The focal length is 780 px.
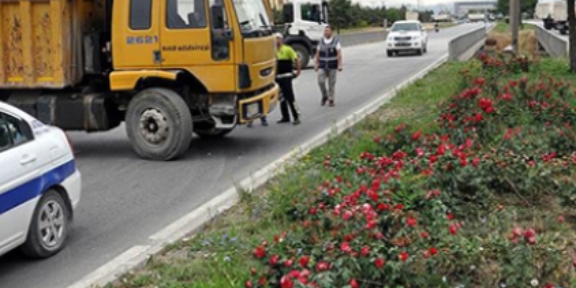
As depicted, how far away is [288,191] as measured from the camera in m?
7.30

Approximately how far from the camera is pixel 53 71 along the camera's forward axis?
10.7 meters

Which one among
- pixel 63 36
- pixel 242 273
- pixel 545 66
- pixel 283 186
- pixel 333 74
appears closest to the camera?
pixel 242 273

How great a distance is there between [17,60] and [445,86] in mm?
8816

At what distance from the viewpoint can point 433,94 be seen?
1525cm

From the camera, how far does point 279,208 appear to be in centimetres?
682

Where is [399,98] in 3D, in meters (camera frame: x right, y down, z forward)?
(2.20, -0.89, 15.32)

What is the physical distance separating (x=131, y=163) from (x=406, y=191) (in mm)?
5098

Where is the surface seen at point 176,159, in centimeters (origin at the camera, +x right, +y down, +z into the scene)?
(-150, 20, 1064)

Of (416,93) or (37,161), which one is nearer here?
(37,161)

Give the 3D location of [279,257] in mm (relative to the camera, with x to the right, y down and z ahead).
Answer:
(-56, 738, 5124)

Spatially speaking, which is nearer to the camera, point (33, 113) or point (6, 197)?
point (6, 197)

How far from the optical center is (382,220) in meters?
5.57

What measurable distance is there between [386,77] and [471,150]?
15.9 metres

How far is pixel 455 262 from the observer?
4.94 m

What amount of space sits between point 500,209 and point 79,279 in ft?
11.0

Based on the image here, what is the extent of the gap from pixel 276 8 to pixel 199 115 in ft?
50.9

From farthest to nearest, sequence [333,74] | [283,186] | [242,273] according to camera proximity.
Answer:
[333,74]
[283,186]
[242,273]

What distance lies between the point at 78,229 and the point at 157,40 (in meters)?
3.79

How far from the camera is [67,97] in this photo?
1104 cm

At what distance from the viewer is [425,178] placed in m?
6.93

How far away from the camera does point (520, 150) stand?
25.8 feet

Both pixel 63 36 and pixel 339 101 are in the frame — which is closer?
pixel 63 36
